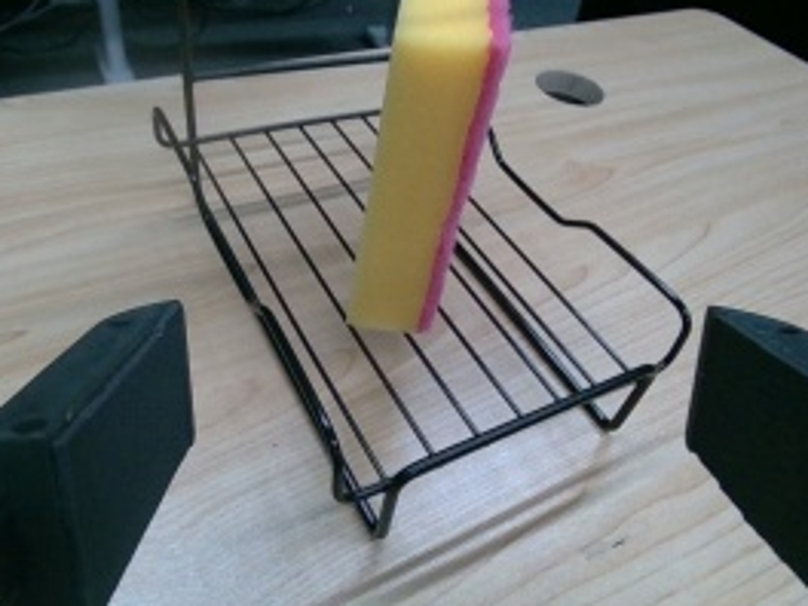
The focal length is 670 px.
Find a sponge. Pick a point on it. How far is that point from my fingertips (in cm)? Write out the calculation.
Where the fingertips would meet: at (433, 347), depth ~ 11.4 cm
Sponge: at (426, 151), depth ~ 18.4 cm
Forward = object depth - fingertip depth = 18.4 - 11.4 = 7.0 cm
Right of the fingertips ~ 0.4 cm
Down from the fingertips ~ -5.0 cm
Total distance = sqrt(forward**2 + right**2 + down**2) = sqrt(7.0**2 + 0.4**2 + (-5.0)**2) = 8.6 cm
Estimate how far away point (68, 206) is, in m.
0.314
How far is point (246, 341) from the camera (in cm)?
27.3
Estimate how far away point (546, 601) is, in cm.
21.7
